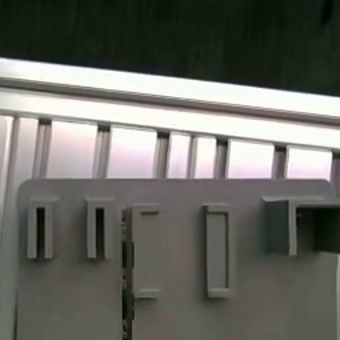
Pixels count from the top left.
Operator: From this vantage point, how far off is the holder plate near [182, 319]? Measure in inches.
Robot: 13.4
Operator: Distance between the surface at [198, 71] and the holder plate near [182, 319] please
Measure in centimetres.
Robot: 90.7
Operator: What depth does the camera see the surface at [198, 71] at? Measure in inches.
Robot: 46.9
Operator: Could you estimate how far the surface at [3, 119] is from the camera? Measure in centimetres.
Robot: 33.8
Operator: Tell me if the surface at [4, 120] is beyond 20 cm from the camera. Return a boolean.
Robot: true
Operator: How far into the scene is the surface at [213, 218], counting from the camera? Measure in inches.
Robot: 13.4
